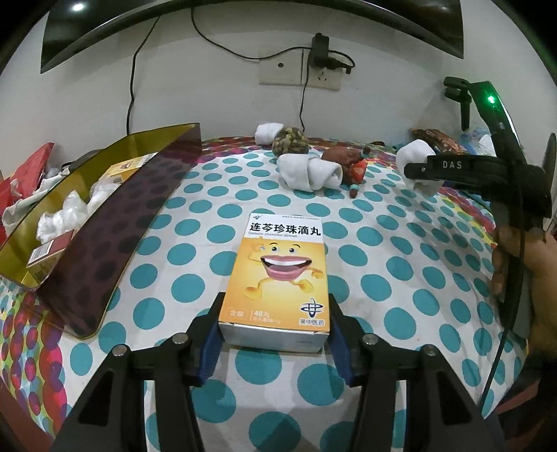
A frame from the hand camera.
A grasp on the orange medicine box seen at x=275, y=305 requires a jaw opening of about 5 centimetres.
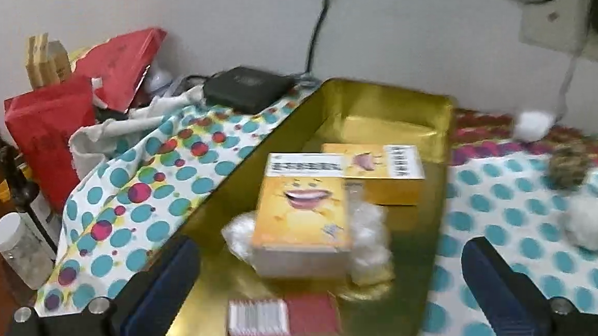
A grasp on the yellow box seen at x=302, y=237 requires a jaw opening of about 5 centimetres.
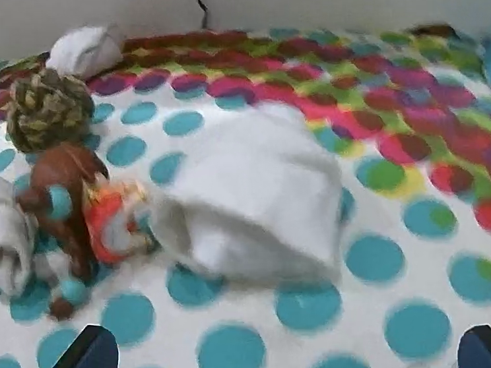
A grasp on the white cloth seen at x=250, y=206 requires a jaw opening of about 6 centimetres.
